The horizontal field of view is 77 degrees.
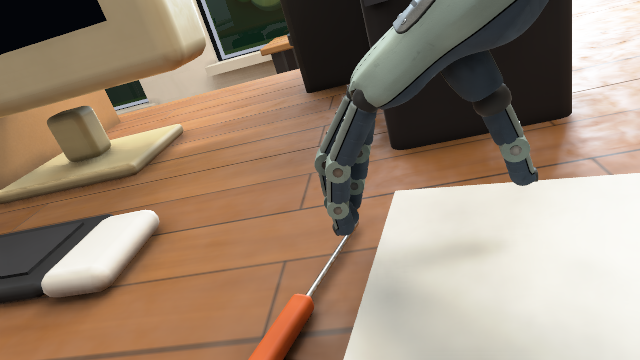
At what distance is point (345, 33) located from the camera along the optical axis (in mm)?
857

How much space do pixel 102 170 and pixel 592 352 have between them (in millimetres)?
762

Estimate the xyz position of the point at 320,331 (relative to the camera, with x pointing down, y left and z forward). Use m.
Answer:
(0.108, 0.000, 0.290)

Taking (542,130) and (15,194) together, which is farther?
(15,194)

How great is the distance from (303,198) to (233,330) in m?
0.20

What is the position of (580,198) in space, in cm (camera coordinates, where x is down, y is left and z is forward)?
(1.2, -16.8, 26.2)

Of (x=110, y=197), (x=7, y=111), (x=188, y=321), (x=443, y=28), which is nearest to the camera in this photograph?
(x=443, y=28)

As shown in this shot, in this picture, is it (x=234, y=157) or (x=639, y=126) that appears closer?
(x=639, y=126)

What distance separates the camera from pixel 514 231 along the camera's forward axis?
9.88 inches

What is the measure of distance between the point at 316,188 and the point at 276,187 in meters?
0.06

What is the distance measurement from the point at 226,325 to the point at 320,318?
0.256 feet

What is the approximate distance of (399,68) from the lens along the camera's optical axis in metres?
0.17

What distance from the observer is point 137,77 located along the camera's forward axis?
0.69 metres

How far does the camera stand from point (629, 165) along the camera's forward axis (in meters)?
0.36

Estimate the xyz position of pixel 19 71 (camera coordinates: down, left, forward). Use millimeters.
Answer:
(-184, 509, 688)

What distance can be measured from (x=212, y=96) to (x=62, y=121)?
0.49 m

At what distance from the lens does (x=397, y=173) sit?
0.47 m

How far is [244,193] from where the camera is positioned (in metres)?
0.54

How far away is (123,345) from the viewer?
1.093 ft

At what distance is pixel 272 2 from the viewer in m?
2.61

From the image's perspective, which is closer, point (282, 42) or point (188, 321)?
point (188, 321)

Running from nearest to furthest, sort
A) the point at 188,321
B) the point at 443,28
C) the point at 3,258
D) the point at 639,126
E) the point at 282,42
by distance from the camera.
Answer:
the point at 443,28
the point at 188,321
the point at 639,126
the point at 3,258
the point at 282,42

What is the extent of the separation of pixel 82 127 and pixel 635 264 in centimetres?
86.2
